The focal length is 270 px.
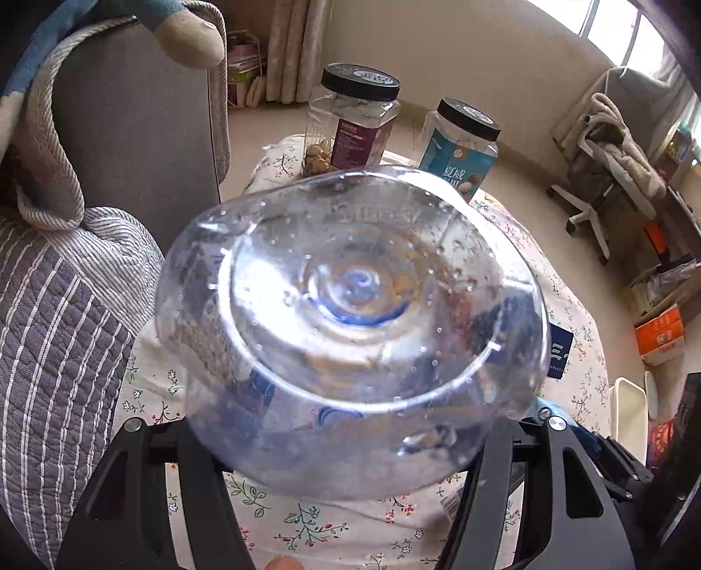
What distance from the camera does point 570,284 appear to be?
2.689ft

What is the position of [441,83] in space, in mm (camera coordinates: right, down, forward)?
(524, -1123, 1074)

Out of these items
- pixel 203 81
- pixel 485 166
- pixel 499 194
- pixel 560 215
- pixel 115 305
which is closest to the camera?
pixel 115 305

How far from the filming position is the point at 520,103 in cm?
100.4

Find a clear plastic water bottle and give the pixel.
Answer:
(351,325)

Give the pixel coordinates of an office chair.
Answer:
(614, 184)

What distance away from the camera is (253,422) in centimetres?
6.7

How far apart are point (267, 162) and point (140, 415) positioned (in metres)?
0.377

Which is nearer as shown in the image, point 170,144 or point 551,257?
point 170,144

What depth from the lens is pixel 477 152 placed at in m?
0.294

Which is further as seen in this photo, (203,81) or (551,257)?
(551,257)

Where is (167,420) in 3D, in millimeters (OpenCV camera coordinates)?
(-154, 113, 176)

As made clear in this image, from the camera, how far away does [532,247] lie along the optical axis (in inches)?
16.59

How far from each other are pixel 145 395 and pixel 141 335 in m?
0.058

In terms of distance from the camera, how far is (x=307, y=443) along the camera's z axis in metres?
0.065

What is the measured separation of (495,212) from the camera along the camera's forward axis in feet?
1.387

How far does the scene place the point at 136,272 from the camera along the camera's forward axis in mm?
182

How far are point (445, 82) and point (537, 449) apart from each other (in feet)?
5.318

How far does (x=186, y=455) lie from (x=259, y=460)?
0.071 feet
